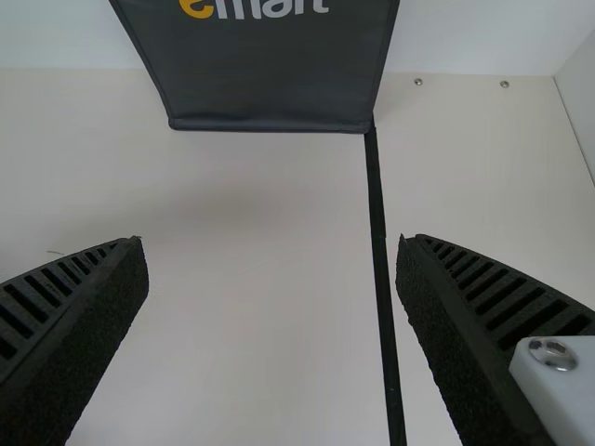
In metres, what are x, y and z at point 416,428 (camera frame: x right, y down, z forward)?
(0.123, 0.215, 0.376)

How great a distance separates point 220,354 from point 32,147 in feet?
1.338

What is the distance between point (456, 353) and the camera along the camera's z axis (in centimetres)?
7.7

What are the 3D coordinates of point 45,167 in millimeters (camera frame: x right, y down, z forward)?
(-354, -77, 505)

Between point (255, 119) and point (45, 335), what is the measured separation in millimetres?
485

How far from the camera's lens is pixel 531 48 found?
21.56 inches

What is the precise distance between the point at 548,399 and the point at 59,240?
0.529 meters

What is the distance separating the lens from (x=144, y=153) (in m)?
0.517

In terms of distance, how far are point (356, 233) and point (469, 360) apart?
40.0 centimetres

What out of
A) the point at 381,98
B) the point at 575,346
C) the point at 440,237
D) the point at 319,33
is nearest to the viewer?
the point at 575,346

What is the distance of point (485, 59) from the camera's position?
566mm

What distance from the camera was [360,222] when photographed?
47.6cm

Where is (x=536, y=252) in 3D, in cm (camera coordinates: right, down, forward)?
(30.4, 3.8, 46.1)

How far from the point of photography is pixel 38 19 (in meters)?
0.512

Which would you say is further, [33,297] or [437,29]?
[437,29]

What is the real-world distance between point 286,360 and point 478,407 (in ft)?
1.176

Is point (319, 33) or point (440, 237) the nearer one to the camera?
point (319, 33)

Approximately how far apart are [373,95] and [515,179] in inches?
9.16

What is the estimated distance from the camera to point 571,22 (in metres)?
0.510

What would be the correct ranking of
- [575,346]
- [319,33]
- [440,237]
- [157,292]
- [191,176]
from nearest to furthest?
[575,346] → [319,33] → [157,292] → [440,237] → [191,176]

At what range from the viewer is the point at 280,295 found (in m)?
0.434

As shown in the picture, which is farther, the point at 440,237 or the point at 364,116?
the point at 364,116

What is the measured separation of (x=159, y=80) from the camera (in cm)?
46.0
